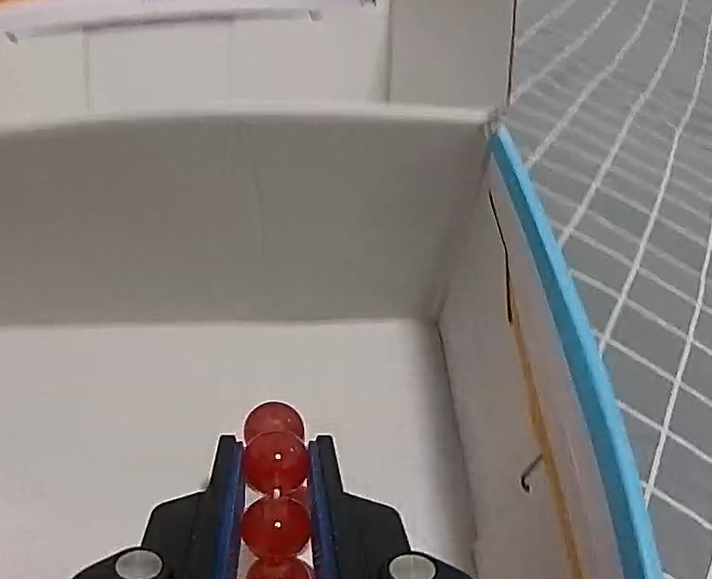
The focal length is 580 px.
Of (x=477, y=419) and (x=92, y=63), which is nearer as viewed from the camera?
(x=477, y=419)

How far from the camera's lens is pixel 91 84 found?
37.9 centimetres

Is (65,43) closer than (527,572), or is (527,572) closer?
(527,572)

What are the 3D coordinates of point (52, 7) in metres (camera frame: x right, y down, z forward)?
(-0.221, -0.218, 0.359)

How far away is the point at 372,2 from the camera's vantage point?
398 millimetres

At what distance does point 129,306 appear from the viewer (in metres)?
0.261

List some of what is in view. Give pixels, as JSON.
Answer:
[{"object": "red bead bracelet", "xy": [278, 520]}]

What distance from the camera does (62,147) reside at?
0.626 ft

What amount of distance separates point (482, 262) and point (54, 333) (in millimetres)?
207

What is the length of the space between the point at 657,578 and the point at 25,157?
0.790 feet

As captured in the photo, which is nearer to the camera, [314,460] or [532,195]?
[314,460]

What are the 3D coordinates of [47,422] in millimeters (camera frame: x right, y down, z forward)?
(-139, 60, 233)

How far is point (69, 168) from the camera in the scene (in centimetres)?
19.8

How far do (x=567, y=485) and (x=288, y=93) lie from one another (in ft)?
1.117

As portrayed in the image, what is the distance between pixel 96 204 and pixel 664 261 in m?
0.346

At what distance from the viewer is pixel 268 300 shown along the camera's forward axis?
0.269m

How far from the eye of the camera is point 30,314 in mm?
258

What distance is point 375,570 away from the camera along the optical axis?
78 millimetres
